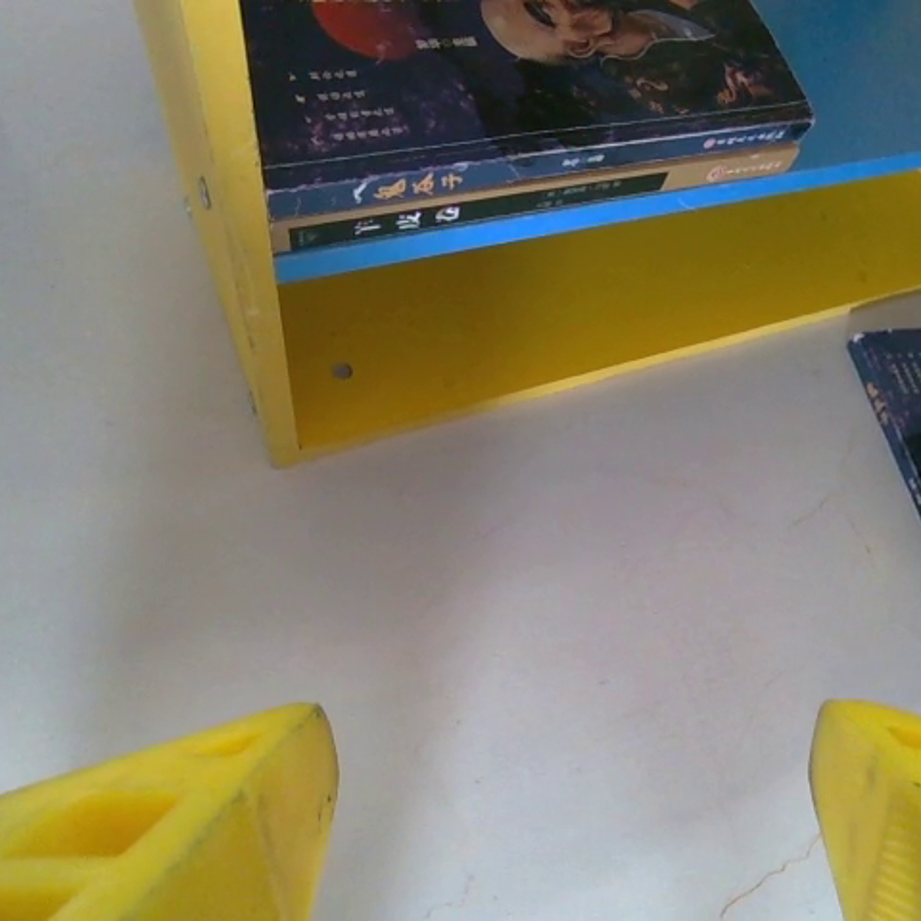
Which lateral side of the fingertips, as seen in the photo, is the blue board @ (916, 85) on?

right

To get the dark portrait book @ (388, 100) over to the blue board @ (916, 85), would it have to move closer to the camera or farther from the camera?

farther

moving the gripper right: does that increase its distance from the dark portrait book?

Yep

